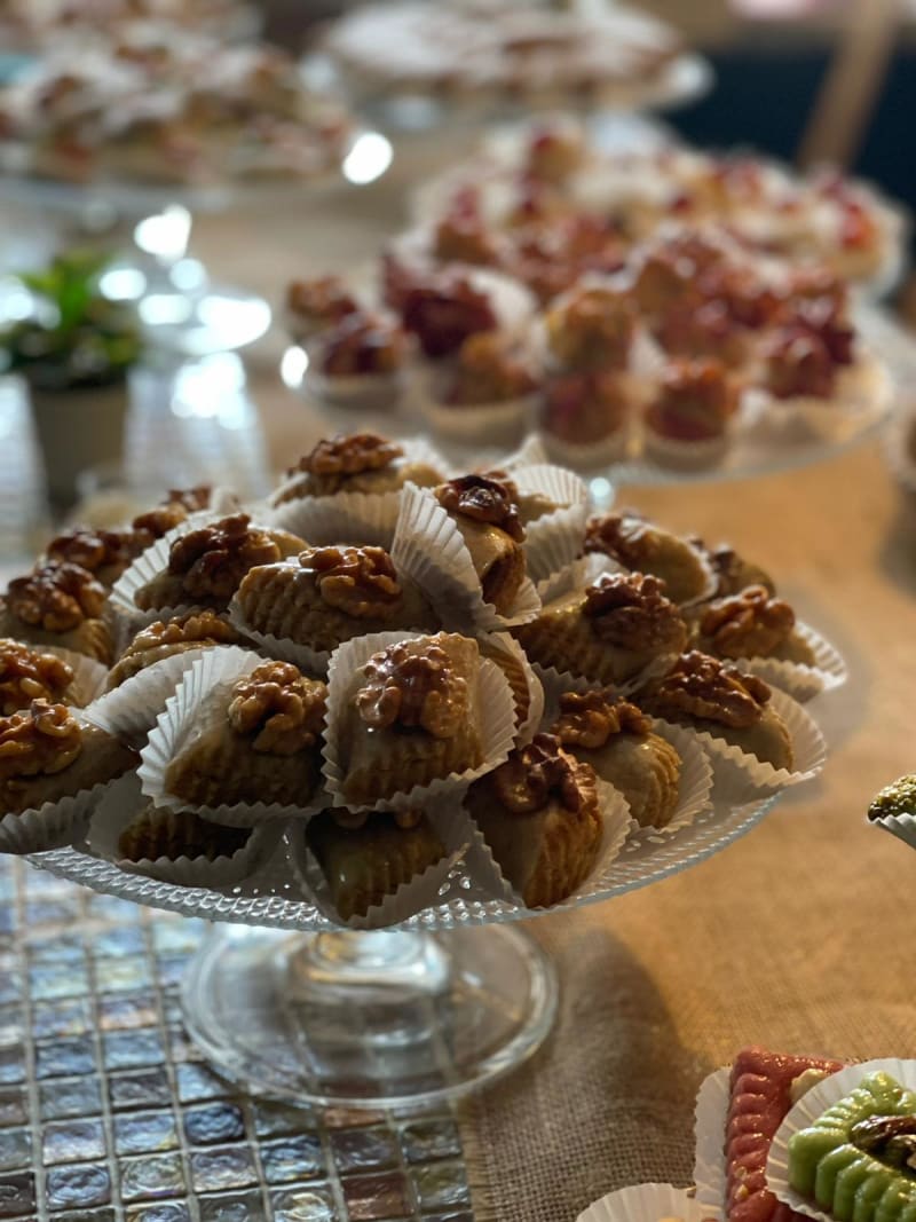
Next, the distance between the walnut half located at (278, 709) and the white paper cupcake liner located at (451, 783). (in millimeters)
Roughly 48 millimeters in a straight line.
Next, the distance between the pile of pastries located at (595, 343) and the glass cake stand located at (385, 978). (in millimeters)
Roughly 306 millimeters in a straight line.
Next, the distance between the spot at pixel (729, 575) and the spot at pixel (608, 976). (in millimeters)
Roughly 130 millimeters in a straight line.
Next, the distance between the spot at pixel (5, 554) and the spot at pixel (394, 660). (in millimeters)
Roughly 450 millimeters in a straight line.
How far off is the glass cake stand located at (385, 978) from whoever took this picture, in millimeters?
That's 784 millimeters.
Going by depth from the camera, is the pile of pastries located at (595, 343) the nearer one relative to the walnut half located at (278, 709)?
no
